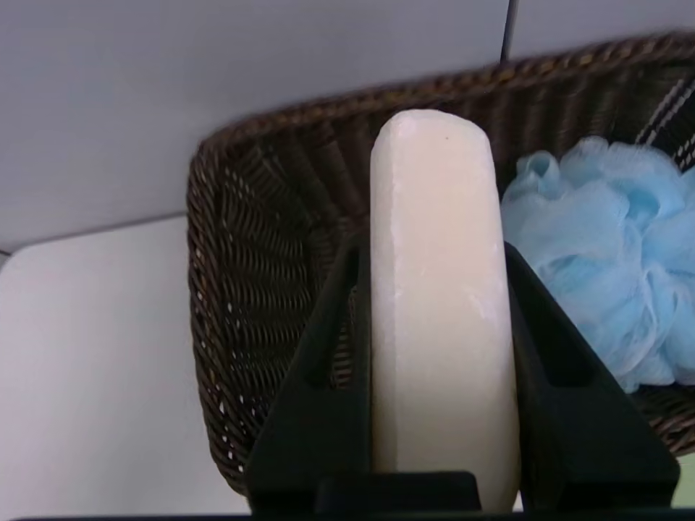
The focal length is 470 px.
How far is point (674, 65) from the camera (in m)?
0.243
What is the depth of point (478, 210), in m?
0.099
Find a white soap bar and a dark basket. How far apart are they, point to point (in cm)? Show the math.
White soap bar: pixel (444, 395), depth: about 8.5 cm
Dark basket: pixel (667, 91), depth: about 26.0 cm
Gap across the image: about 18.9 cm
Depth gap = 26.0 - 8.5 = 17.5 cm
Total distance = sqrt(gap across the image^2 + depth gap^2) = sqrt(18.9^2 + 17.5^2) = 25.8 cm
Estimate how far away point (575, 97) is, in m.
0.262
